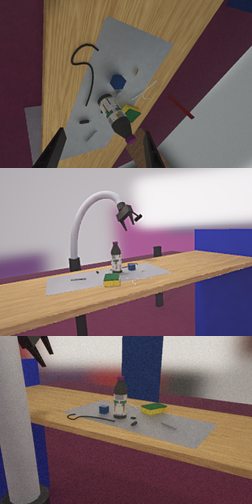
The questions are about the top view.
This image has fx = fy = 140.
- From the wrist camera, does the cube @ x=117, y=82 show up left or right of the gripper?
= right
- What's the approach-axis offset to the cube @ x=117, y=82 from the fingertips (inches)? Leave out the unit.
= 10.7
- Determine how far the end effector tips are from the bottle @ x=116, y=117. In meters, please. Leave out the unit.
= 0.288
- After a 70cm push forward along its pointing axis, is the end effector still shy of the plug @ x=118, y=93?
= No.
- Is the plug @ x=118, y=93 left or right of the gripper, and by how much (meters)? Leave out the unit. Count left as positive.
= -0.015
